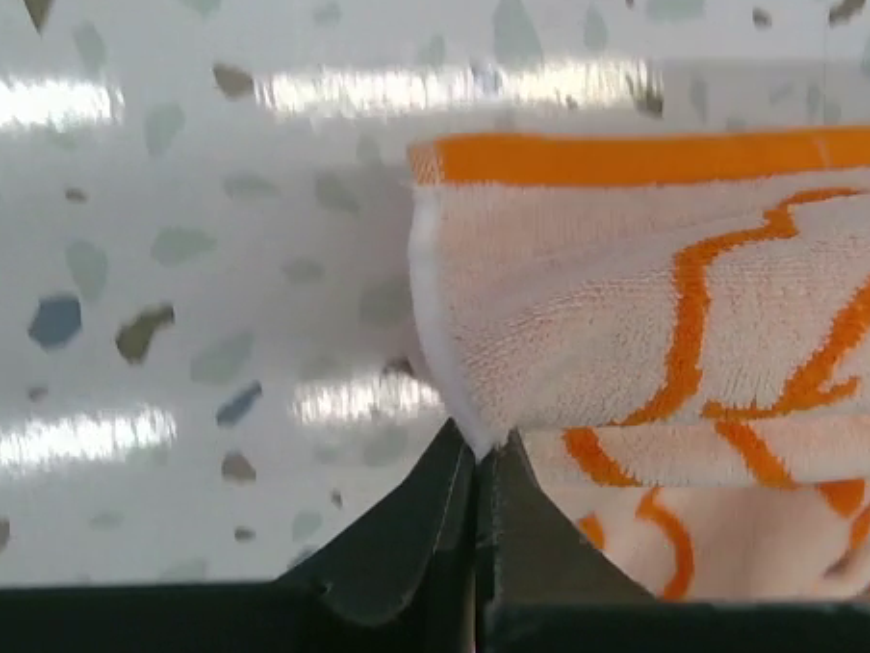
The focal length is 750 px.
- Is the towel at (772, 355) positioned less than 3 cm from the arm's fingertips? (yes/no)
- no
